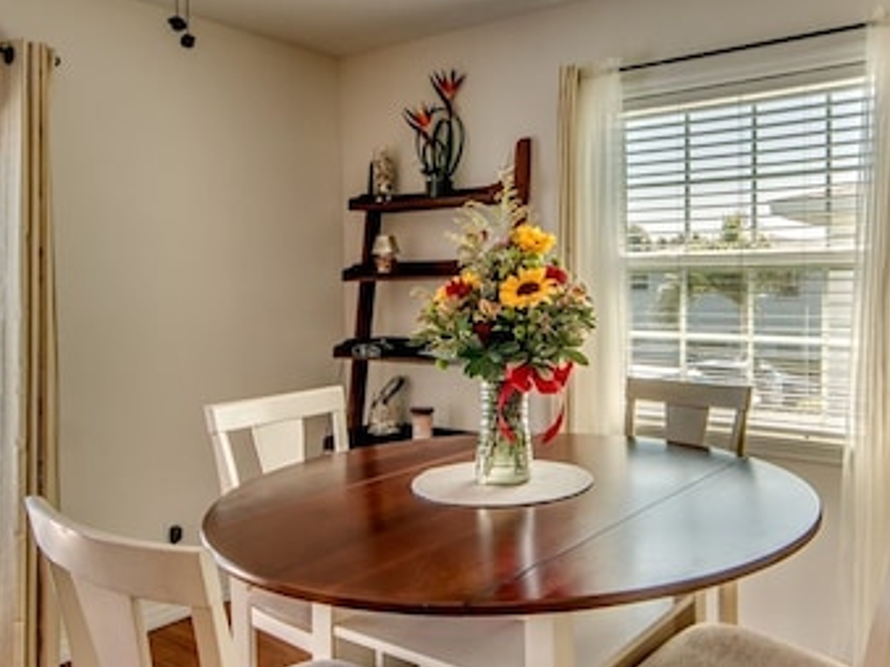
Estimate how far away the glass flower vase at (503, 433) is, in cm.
175.5
